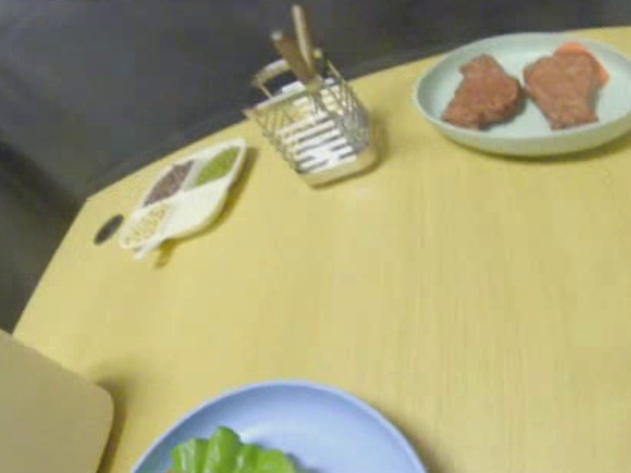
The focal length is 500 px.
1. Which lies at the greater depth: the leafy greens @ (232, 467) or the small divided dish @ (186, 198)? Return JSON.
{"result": "small divided dish"}
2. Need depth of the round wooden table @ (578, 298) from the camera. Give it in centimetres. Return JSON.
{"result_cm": 25.8}
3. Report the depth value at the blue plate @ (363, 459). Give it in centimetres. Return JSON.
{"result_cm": 22.6}
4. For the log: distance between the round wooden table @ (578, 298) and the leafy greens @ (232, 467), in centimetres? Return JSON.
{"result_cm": 22.4}
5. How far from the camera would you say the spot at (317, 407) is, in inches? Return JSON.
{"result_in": 10.2}
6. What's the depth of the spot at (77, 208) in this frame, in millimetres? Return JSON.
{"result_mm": 955}
